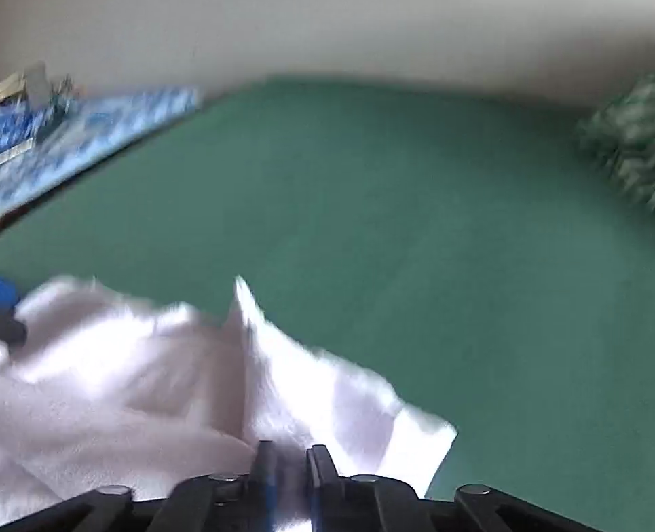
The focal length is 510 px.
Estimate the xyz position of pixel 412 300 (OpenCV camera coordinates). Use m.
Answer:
(0.051, 0.020, 0.297)

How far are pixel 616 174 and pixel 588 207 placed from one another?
0.08m

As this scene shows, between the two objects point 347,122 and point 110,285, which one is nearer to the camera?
point 110,285

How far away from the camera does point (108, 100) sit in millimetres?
895

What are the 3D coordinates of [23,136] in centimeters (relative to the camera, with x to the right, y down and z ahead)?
(-56.8, -26.6, 81.5)

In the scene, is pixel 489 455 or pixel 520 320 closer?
pixel 489 455

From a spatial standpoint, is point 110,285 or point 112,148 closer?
point 110,285

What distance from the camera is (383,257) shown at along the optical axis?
33.8 centimetres

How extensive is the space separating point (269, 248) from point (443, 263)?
0.12 m

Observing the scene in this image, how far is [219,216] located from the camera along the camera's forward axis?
0.41 metres

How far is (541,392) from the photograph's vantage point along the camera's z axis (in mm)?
231

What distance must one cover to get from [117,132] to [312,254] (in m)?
0.53

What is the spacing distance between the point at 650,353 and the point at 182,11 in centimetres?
87.0

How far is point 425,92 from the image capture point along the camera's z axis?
0.65 metres

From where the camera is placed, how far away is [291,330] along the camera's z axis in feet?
0.94

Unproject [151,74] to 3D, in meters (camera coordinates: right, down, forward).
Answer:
(-0.343, -0.394, 0.922)

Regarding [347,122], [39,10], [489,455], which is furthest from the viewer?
[39,10]

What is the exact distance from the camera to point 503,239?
34.4cm

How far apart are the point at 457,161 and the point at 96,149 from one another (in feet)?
1.74

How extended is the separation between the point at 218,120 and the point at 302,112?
11.0 centimetres

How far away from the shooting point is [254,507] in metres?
0.09

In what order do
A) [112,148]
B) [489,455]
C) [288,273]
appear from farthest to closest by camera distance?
[112,148] > [288,273] > [489,455]

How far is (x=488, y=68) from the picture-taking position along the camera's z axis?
61.6 cm
